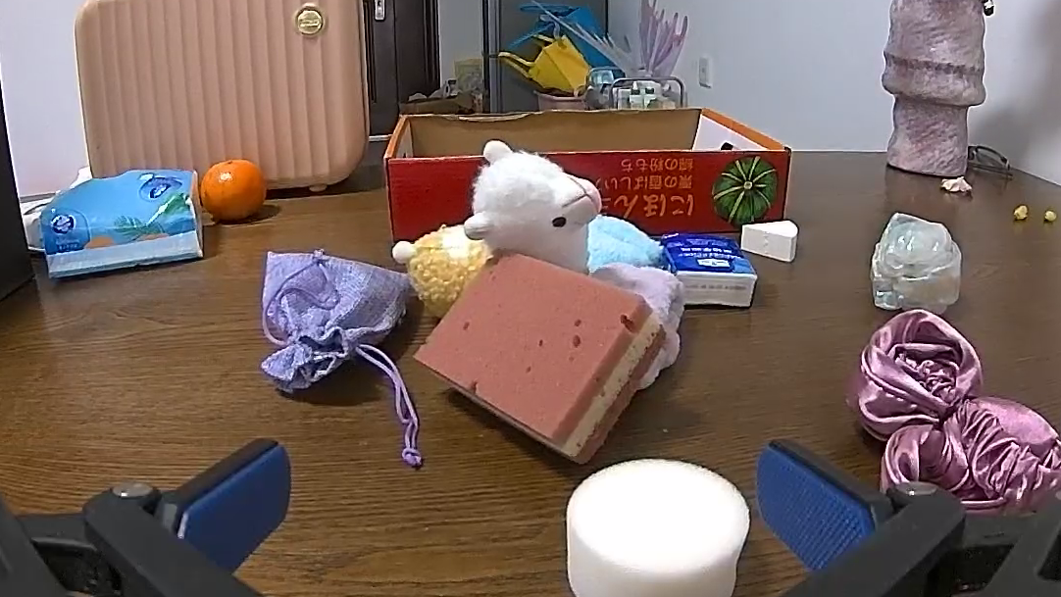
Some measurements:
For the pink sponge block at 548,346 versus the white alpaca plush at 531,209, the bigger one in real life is the pink sponge block.
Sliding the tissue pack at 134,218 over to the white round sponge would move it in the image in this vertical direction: down.
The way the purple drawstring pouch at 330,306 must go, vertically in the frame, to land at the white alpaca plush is up.
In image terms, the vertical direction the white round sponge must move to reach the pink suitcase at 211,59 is up.
